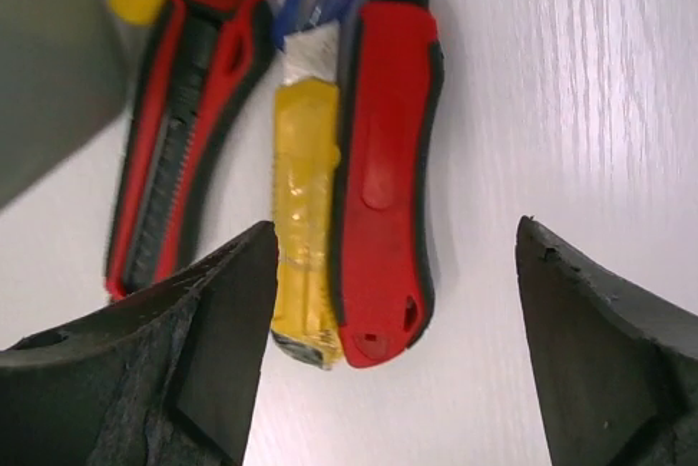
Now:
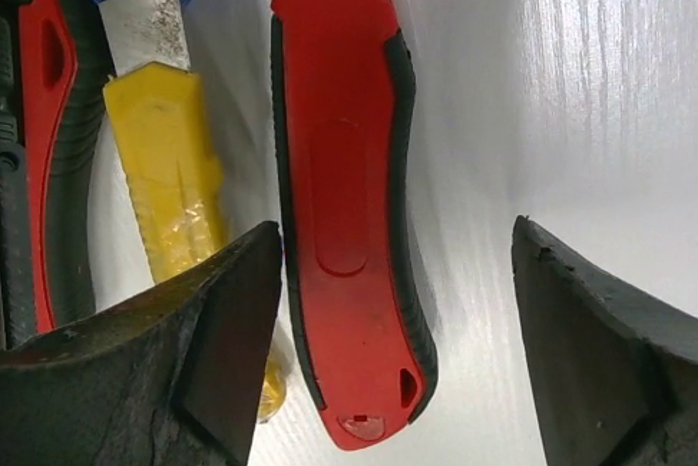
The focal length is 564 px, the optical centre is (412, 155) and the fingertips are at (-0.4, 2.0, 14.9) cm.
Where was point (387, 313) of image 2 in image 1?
[404, 246]
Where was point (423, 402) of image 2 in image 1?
[420, 329]
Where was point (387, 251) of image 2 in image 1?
[410, 196]
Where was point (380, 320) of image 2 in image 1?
[398, 251]
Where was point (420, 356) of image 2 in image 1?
[423, 286]
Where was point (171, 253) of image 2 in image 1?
[294, 210]
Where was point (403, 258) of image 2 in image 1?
[420, 203]
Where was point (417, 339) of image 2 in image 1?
[423, 271]
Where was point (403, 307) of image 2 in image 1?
[416, 243]
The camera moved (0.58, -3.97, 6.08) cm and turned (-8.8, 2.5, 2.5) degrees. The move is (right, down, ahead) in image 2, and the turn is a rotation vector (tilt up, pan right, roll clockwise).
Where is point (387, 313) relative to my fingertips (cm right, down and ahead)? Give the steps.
Match in image 1: (404, 246)
Lens distortion: small
Corrected for the turn = (404, 246) rotated by (8.8, -2.5, -2.5) degrees = (382, 159)
Disparity in y = 159 − 313 = -154 px
Pixels from centre = 159 − 155 = 4 px
Depth = (focal length × move down − pixels from centre × move ahead) / disparity = (564 × (-3.97) − 4 × 6.08) / (-154) = (-2239.08 − 24.32) / (-154) = -2263.4 / (-154) = 14.7 cm
Right of the camera = (x − centre x) × depth / focal length = (387 − 412) × 14.7 / 564 = -0.7 cm
Down from the camera = (y − centre y) × depth / focal length = (313 − 155) × 14.7 / 564 = 4.1 cm
Offset = (right, down, depth) − fingertips = (-0.7, 4.1, 14.7) − (-0.4, 2.0, 14.9) = (-0.3, 2.1, -0.2) cm
Is that point where the fingertips would close? maybe
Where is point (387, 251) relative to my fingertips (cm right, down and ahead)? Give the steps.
Match in image 1: (410, 196)
Lens distortion: small
Corrected for the turn = (410, 196) rotated by (8.8, -2.5, -2.5) degrees = (385, 110)
Disparity in y = 110 − 251 = -141 px
Pixels from centre = 110 − 155 = -45 px
Depth = (focal length × move down − pixels from centre × move ahead) / disparity = (564 × (-3.97) − (-45) × 6.08) / (-141) = (-2239.08 − (-273.6)) / (-141) = -1965.48 / (-141) = 13.9 cm
Right of the camera = (x − centre x) × depth / focal length = (387 − 412) × 13.9 / 564 = -0.6 cm
Down from the camera = (y − centre y) × depth / focal length = (251 − 155) × 13.9 / 564 = 2.4 cm
Offset = (right, down, depth) − fingertips = (-0.6, 2.4, 13.9) − (-0.4, 2.0, 14.9) = (-0.2, 0.4, -1.0) cm
Is that point where the fingertips would close? yes
